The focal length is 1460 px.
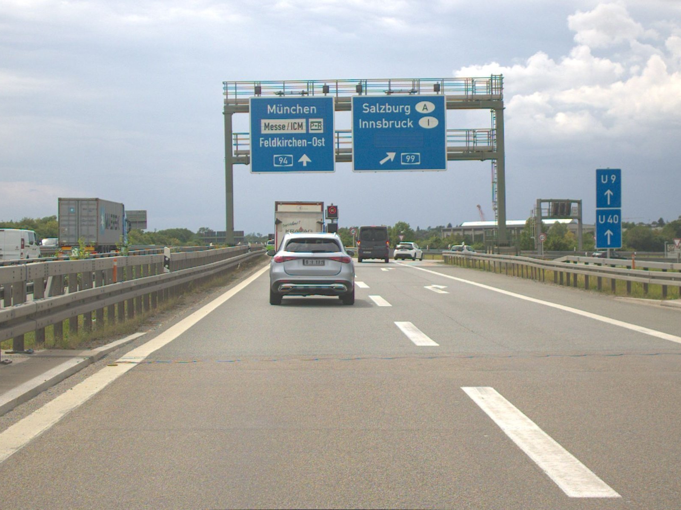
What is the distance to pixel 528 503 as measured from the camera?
8243mm

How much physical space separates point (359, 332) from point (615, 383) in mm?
8287

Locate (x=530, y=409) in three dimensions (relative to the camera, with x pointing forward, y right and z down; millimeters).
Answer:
(12615, 1640, 1331)

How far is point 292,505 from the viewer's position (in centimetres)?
820

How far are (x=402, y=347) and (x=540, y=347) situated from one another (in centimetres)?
183

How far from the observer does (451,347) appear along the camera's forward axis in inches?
776

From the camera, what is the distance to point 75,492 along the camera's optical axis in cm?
851

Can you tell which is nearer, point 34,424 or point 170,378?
point 34,424

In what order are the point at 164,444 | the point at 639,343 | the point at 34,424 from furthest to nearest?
the point at 639,343 → the point at 34,424 → the point at 164,444

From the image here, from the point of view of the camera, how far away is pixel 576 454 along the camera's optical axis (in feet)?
33.1

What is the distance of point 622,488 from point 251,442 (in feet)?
9.47

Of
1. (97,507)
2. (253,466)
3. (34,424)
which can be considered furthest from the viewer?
(34,424)

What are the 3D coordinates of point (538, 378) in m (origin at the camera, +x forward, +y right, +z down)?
(15.54, 2.10, 1.30)

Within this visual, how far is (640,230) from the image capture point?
46.5 metres

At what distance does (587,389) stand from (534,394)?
702mm

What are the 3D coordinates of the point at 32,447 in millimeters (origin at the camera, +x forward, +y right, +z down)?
(10347, -2188, 1363)

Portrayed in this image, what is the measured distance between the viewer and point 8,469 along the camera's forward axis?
9.33 meters

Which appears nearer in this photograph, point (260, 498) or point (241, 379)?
point (260, 498)

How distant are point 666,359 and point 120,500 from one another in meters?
10.9

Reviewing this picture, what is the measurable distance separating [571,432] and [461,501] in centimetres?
297

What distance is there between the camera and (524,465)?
962 centimetres

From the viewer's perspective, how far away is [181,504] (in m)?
8.24

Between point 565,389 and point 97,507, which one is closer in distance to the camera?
point 97,507
